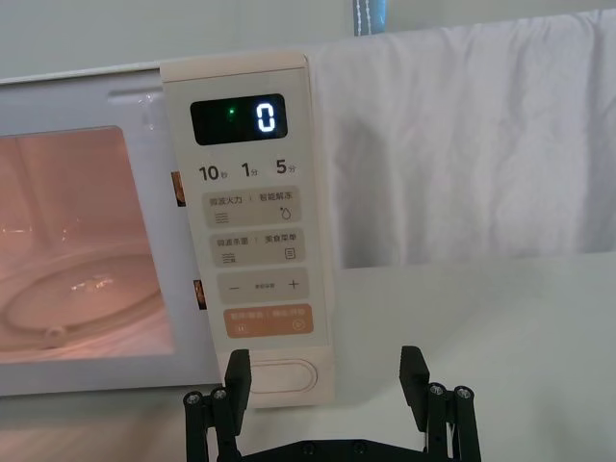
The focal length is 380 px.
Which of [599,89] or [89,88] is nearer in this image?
[89,88]

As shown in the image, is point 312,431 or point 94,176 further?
point 94,176

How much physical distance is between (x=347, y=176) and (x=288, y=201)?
0.357m

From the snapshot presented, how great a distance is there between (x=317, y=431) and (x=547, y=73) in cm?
52.6

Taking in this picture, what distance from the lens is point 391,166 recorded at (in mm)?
558

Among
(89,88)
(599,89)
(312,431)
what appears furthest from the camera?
(599,89)

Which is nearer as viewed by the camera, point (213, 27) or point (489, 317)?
point (489, 317)

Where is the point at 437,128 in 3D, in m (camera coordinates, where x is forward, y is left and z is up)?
(0.535, -0.184, 0.148)

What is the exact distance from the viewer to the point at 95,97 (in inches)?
8.16

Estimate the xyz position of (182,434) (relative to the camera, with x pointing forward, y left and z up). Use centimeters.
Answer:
(27.8, 9.2, -14.9)

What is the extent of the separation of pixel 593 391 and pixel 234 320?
27.6 cm

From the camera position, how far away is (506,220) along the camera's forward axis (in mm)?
574

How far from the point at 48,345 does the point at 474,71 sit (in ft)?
1.885

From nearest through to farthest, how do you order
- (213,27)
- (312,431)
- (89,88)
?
(89,88), (312,431), (213,27)

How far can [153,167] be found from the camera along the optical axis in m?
0.221

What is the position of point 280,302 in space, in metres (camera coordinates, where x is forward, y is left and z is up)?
(0.248, 0.017, -0.045)

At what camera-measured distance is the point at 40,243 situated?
0.531 m

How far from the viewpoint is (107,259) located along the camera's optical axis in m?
0.500

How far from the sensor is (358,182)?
570 millimetres

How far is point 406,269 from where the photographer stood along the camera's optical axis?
498 mm

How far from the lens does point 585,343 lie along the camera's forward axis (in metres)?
0.336

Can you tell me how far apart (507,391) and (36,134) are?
36.9 centimetres

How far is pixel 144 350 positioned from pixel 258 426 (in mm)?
100
